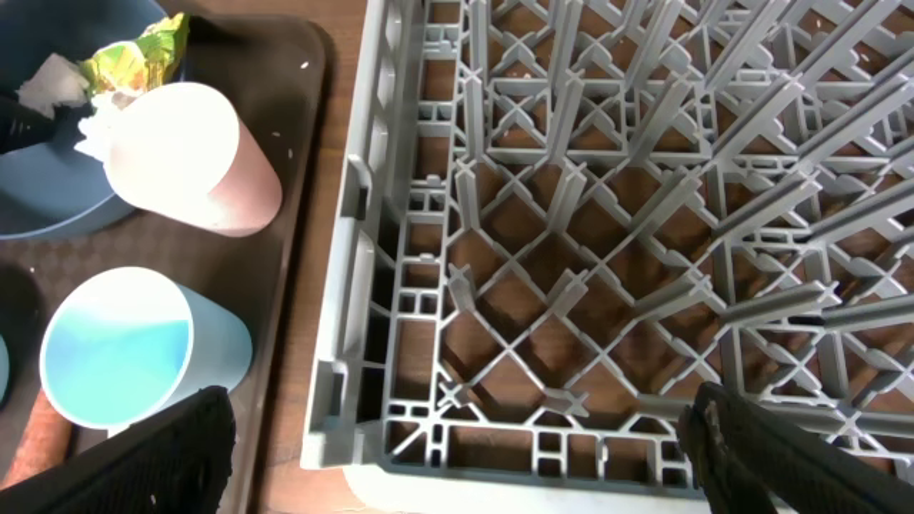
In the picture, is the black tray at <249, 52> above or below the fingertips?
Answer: above
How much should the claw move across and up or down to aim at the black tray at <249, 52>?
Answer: left 164 mm and up 66 mm
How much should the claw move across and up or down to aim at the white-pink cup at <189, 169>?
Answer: left 156 mm and up 5 mm
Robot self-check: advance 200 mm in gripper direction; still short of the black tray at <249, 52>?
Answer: yes
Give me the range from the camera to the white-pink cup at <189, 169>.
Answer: 270 mm
